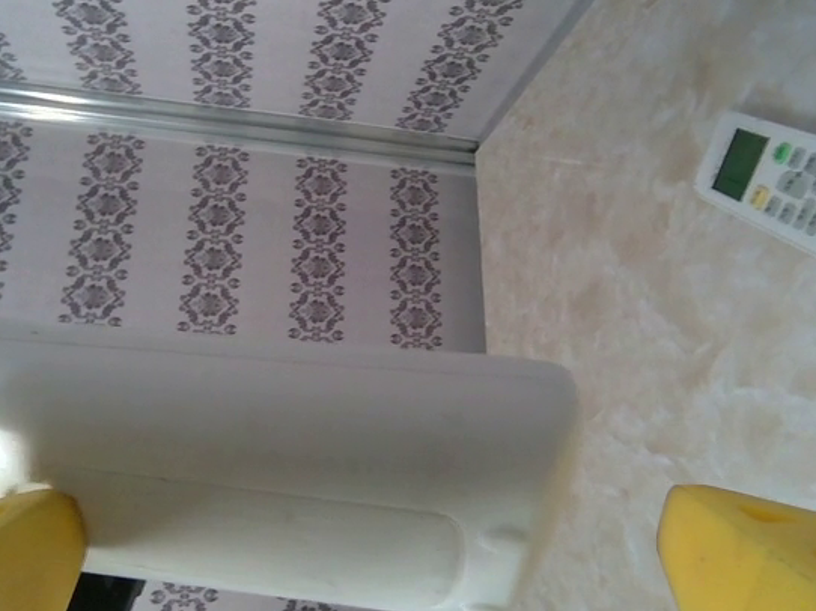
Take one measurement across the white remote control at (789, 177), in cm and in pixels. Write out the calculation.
Physical size ≈ 5.2 cm
Opposite edges: (769, 230), (807, 133)
Apparent size = √((807 - 769)² + (230 - 133)²) = 104 px
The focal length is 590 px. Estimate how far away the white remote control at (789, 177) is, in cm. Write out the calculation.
Depth = focal length × physical size / apparent size = 590 × 5.2 / 104 = 29.5 cm
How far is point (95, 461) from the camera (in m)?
0.085
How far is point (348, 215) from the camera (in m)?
0.813
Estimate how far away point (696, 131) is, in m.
0.403
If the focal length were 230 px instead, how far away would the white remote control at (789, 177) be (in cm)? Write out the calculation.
Depth = focal length × physical size / apparent size = 230 × 5.2 / 104 = 11.5 cm
